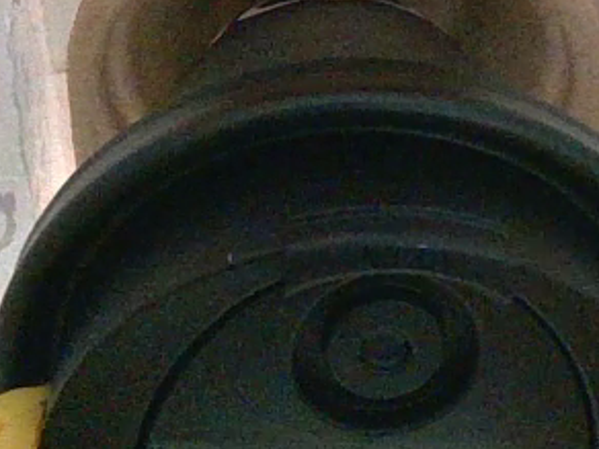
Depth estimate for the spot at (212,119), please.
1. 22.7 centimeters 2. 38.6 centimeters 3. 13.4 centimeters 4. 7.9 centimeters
4. 7.9 centimeters
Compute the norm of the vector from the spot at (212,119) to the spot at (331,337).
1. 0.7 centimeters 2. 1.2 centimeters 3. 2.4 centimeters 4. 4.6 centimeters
3. 2.4 centimeters
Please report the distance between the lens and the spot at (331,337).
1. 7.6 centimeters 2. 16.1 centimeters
1. 7.6 centimeters
